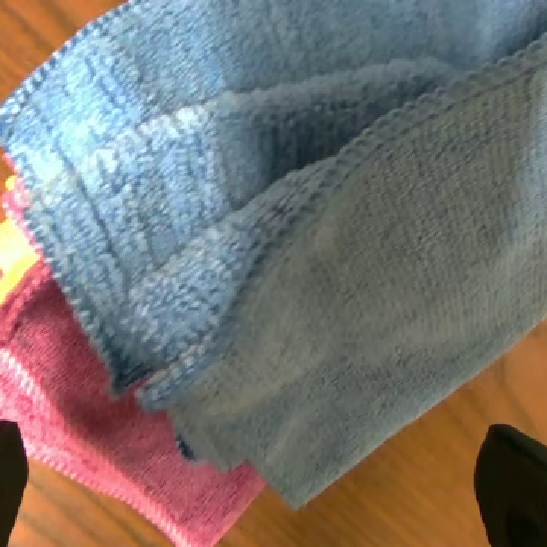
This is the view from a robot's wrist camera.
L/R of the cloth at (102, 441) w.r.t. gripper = Left.
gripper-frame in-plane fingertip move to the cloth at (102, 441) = Left: 4.1 centimeters / down: 3.4 centimeters.
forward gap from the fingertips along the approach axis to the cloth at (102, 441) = 3.6 centimeters.
